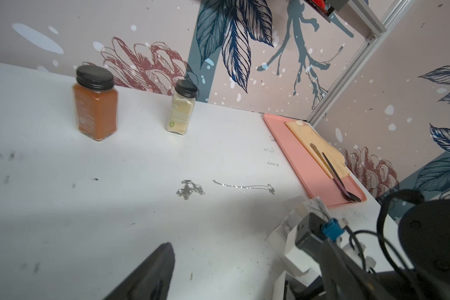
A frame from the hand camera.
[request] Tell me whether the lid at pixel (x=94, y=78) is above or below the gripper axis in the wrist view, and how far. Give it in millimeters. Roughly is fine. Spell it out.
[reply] Sixty-one millimetres up
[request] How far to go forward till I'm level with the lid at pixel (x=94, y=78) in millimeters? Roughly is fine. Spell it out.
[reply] Two hundred four millimetres
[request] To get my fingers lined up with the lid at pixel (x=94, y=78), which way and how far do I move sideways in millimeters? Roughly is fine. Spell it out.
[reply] Two hundred fifteen millimetres left
